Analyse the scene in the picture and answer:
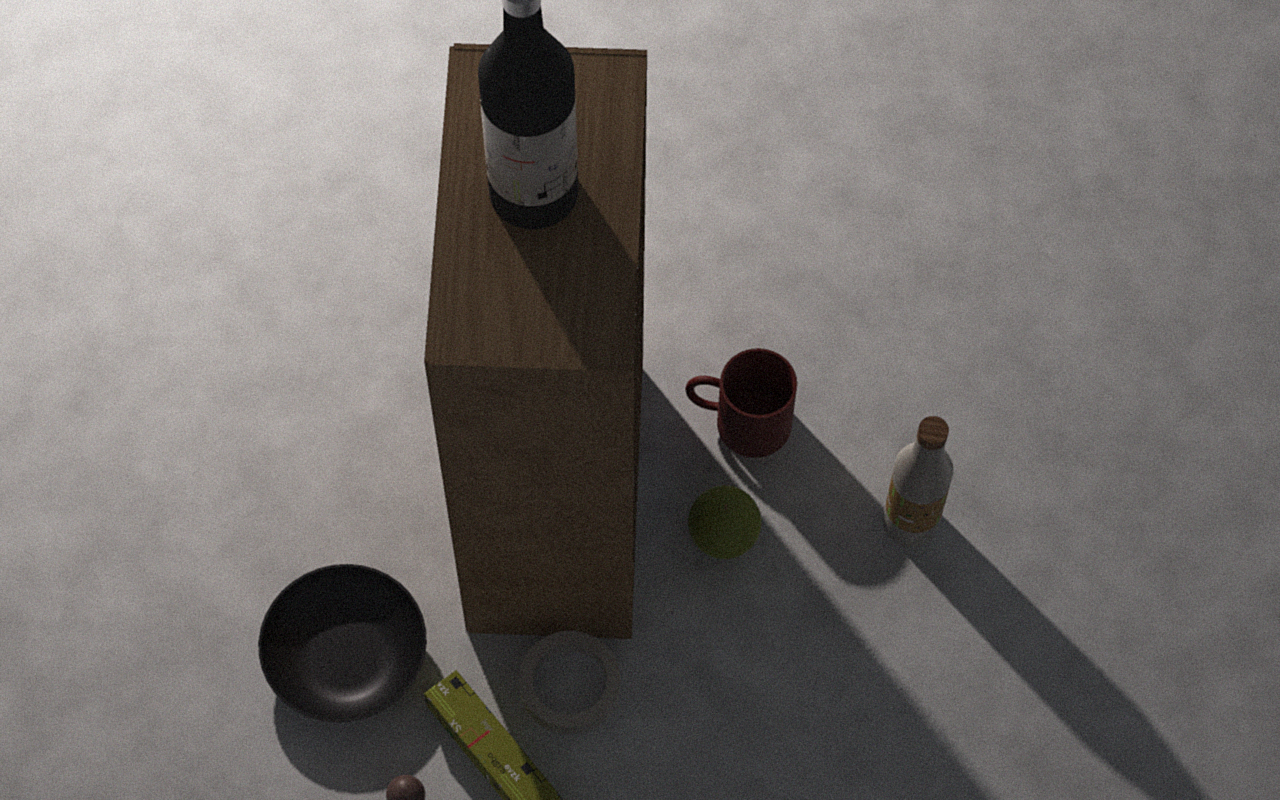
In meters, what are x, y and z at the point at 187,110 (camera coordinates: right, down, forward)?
(-0.516, -0.330, 3.007)

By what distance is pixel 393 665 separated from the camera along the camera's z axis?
106.83 inches

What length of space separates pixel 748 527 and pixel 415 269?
1.622 feet

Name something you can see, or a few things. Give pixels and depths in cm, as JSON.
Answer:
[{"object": "mug", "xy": [752, 401], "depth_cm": 284.8}, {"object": "bottle", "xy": [529, 120], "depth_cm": 206.6}]

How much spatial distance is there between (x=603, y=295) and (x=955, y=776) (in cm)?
75.4

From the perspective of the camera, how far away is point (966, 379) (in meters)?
2.87

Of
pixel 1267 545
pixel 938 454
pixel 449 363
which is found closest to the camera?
pixel 449 363

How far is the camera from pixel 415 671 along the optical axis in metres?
2.68

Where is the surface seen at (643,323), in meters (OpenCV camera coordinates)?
(0.004, -0.080, 2.760)

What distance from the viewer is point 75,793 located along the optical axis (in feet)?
8.73

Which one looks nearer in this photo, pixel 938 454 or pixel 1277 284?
pixel 938 454

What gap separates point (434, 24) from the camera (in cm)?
305.9

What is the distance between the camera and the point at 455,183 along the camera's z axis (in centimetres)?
224.2

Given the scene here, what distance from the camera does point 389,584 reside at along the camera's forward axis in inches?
107.35

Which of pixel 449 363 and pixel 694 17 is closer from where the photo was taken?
pixel 449 363

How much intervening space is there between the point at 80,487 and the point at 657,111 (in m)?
0.77

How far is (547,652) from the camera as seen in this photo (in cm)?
270.8

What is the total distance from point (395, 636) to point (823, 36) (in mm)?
875
